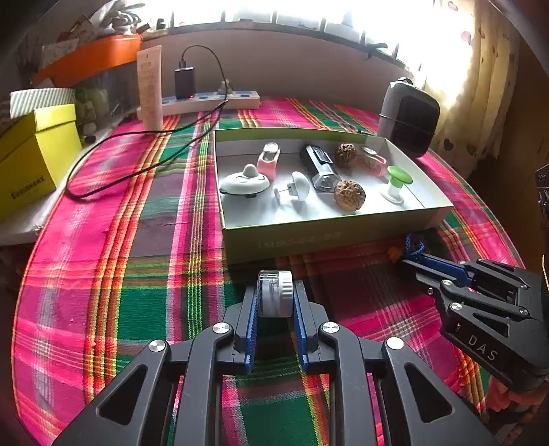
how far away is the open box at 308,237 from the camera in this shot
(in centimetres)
around 13.7 centimetres

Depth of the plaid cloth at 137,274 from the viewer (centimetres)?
around 12.6 centimetres

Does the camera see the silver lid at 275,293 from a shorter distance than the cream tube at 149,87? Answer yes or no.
yes

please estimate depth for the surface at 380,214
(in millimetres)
around 138 millimetres

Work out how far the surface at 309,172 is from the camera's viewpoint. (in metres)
around 0.207 metres

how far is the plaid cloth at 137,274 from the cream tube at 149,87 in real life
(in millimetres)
around 275 millimetres

